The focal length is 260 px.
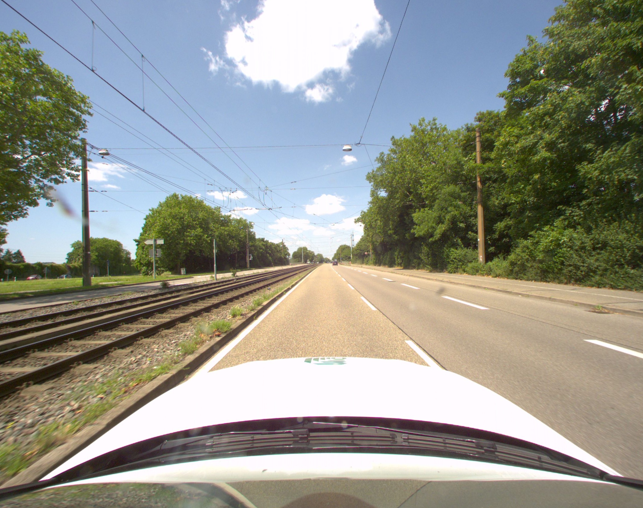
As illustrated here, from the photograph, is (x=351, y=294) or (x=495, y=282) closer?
(x=351, y=294)

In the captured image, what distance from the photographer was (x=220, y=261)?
6590cm

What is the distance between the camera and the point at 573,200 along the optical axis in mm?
13004

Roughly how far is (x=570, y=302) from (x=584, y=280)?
482 cm

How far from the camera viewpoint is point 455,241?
23841 mm

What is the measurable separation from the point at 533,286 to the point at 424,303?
23.3 feet

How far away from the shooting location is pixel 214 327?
5043mm

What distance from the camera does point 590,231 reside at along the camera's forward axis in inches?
464

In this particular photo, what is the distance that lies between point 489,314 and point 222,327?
22.8 feet

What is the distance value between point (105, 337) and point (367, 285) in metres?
12.5

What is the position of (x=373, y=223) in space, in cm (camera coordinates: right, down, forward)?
(913, -520, 4544)

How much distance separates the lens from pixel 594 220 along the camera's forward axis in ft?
38.0

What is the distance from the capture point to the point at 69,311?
27.6ft

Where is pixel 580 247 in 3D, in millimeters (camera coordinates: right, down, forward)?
(12172, -314, 12124)

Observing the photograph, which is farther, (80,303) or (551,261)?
(551,261)

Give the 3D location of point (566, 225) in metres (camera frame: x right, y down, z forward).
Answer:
(12.98, -1.46, 13.66)

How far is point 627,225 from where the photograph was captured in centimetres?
1014

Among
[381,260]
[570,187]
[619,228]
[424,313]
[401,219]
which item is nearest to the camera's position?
[424,313]

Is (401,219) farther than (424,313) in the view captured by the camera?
Yes

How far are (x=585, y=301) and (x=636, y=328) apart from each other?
11.2 ft

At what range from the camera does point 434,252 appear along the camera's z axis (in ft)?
94.9

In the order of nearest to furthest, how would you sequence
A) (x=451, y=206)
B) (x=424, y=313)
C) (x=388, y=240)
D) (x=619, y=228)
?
(x=424, y=313) < (x=619, y=228) < (x=451, y=206) < (x=388, y=240)

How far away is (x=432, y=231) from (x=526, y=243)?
10.1 meters
